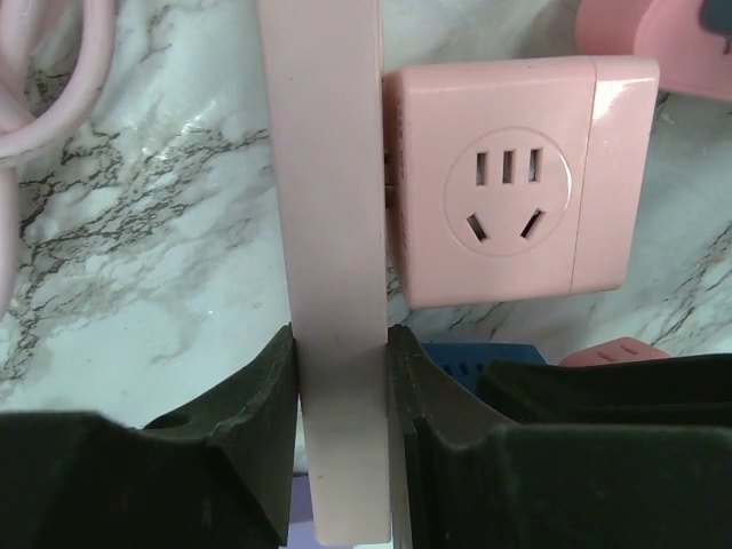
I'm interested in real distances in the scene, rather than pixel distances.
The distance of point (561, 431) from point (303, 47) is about four inches.
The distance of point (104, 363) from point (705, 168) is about eleven inches.
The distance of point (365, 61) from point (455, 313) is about five inches.
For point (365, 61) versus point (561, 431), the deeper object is point (365, 61).
